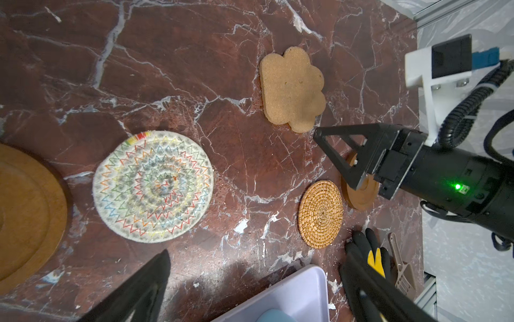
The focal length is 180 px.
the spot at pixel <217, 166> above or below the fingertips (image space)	above
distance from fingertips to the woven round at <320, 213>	24 cm
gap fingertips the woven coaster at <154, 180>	14 cm
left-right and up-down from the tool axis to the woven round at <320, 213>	right: 11 cm, down: 12 cm
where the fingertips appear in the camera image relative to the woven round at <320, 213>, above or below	below
